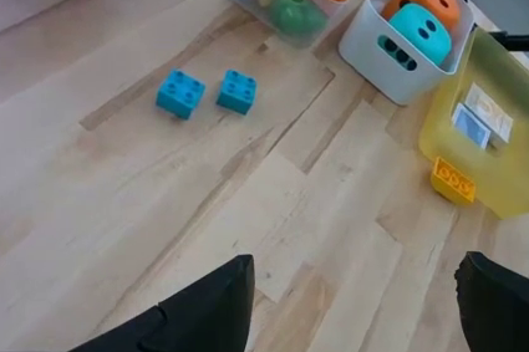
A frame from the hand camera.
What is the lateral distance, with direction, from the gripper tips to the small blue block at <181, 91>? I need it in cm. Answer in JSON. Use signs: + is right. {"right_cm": -13.4}
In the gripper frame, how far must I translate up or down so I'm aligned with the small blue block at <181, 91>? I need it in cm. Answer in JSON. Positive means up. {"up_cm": 2.3}
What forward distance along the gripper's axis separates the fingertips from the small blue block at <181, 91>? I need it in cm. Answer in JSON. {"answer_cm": 27.3}
